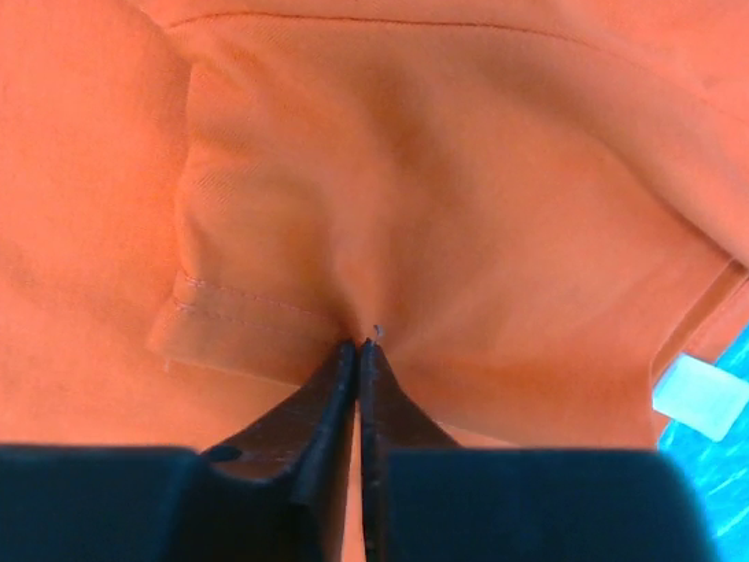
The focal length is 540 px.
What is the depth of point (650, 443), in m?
0.20
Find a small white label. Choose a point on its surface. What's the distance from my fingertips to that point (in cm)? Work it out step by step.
Where the fingertips would meet: pixel (358, 356), depth ≈ 14.9 cm
Small white label: pixel (697, 394), depth ≈ 20.9 cm
Forward = object depth - fingertip depth = 20.9 - 14.9 = 6.0 cm
Right of the fingertips ≈ 13.0 cm
Down from the fingertips ≈ 2.3 cm
Total distance = √(forward² + right² + down²) = √(6.0² + 13.0² + 2.3²) = 14.5 cm
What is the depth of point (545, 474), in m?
0.03
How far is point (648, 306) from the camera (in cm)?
18.3
